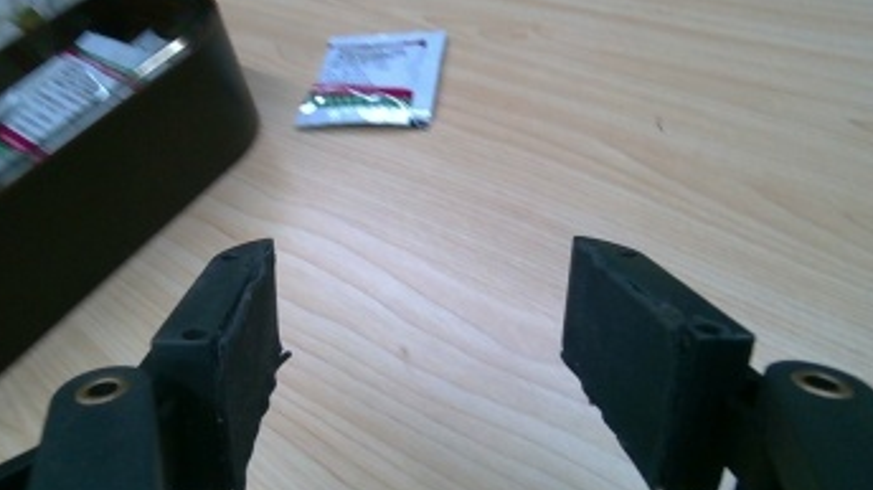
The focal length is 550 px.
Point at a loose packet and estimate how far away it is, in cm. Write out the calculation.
Pixel: (374, 77)
Edge pixels: (318, 79), (440, 79)
Span in the image = 440 - 318 = 122 px
True span ~ 6.6 cm
Distance from the camera = focal length * true span / span in the image = 550 * 6.6 / 122 = 29.8 cm
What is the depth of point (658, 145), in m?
0.242
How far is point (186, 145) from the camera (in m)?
0.247
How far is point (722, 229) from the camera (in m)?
0.209
